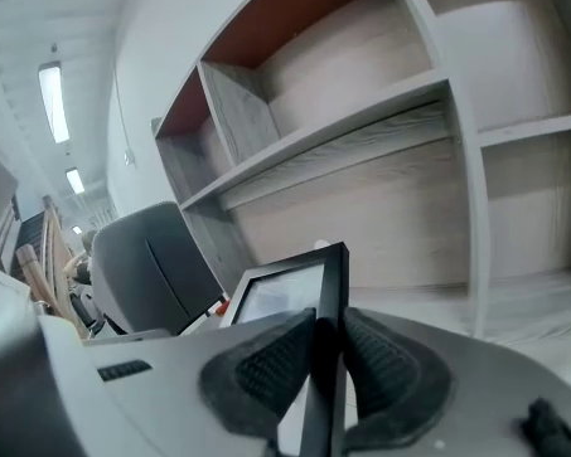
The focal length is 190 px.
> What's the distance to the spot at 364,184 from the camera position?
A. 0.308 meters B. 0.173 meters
A
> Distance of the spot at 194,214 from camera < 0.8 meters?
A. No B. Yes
B
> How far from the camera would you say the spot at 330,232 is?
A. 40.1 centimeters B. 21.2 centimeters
A
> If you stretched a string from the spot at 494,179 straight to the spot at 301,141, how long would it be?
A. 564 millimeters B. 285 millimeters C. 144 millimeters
B
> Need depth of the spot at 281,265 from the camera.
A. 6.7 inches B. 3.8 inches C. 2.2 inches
A
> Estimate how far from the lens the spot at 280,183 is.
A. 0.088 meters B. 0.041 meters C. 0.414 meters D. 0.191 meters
C
